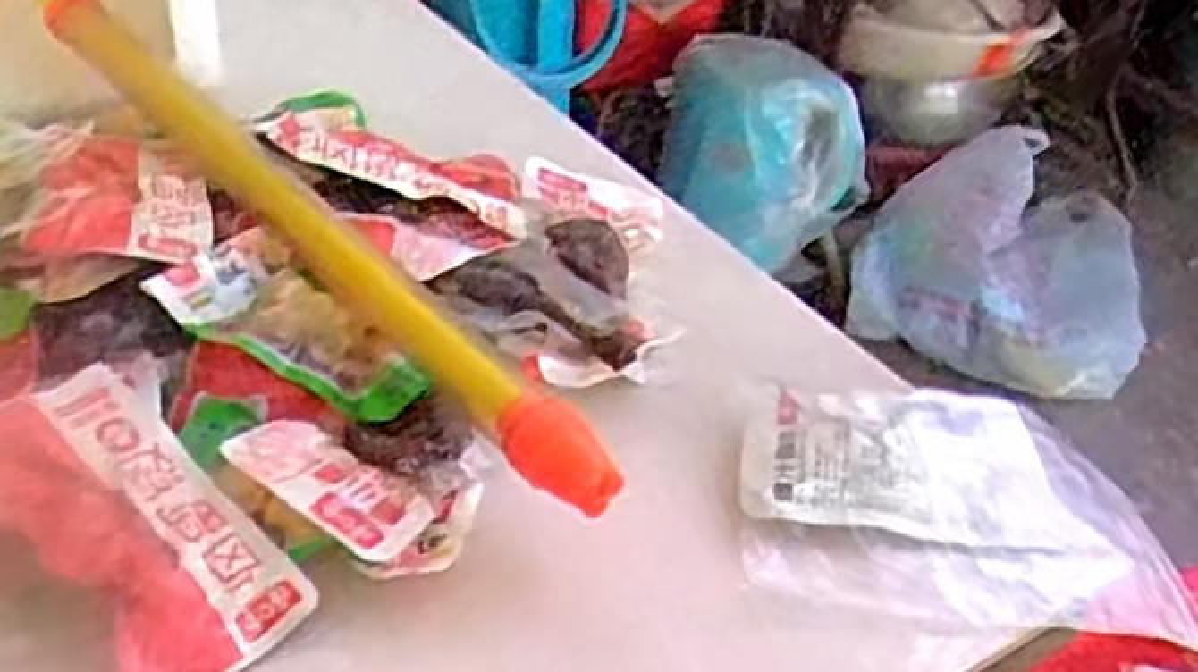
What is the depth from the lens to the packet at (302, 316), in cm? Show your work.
Edge pixels: (202, 252), (388, 421)
True span across the view ≈ 10.9 cm
Span in the image = √((388 − 202)² + (421 − 252)²) = 251 px
Focal length ≈ 1220 px
Depth = focal length × true span / span in the image = 1220 × 10.9 / 251 = 53.0 cm
